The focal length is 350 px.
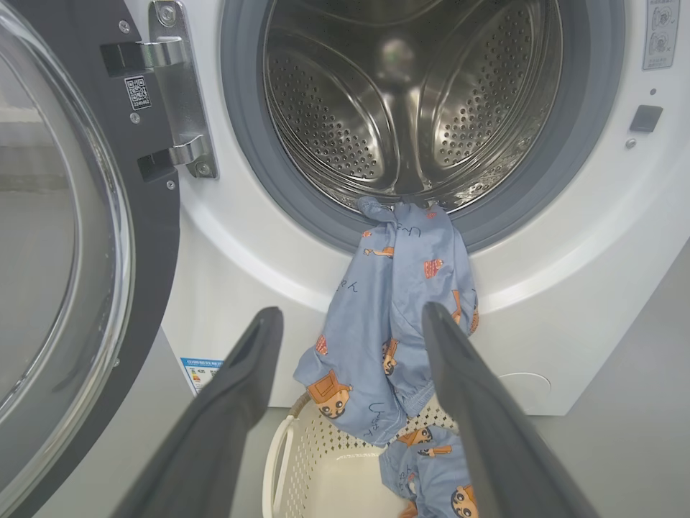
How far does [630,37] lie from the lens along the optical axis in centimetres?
25.8

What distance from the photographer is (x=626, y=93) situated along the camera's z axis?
10.99 inches

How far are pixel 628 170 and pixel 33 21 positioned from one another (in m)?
0.444

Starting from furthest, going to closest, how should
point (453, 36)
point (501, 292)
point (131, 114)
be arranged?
1. point (453, 36)
2. point (501, 292)
3. point (131, 114)

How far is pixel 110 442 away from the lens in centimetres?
51.2

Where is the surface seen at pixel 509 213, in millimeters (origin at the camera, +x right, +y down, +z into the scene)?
(164, -45, 346)

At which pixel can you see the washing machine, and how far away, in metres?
(592, 288), 0.367 metres

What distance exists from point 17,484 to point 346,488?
406mm

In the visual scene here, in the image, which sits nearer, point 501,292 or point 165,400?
point 501,292

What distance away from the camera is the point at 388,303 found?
36.4 cm

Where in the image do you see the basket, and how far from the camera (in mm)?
(326, 467), 478 mm

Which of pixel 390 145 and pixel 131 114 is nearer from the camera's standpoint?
pixel 131 114

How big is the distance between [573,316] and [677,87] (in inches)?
9.56

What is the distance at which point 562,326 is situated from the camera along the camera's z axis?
0.403m

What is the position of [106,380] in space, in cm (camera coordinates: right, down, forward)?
(-12.4, 6.3, 17.9)

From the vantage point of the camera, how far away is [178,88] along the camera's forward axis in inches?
11.56

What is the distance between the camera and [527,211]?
0.343 m

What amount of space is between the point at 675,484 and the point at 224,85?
0.760 meters

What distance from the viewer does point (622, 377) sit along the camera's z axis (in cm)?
60.3
